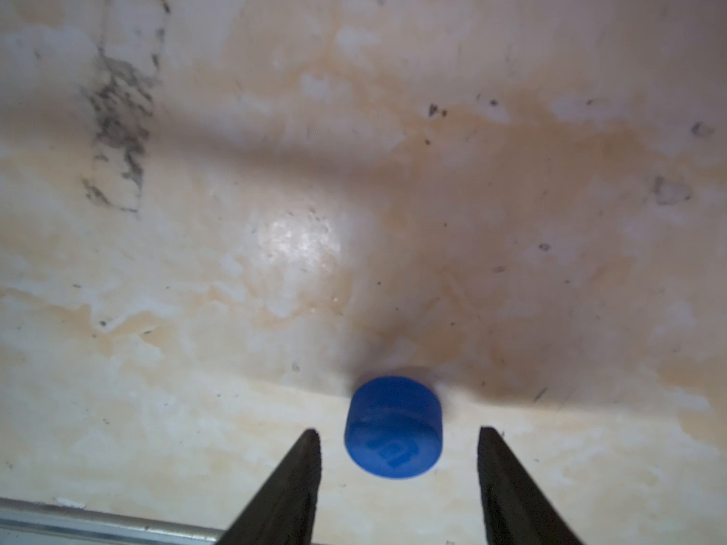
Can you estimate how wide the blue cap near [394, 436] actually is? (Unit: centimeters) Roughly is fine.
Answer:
3 cm wide.
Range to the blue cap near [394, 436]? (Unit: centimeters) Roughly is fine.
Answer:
Maybe 10 cm.
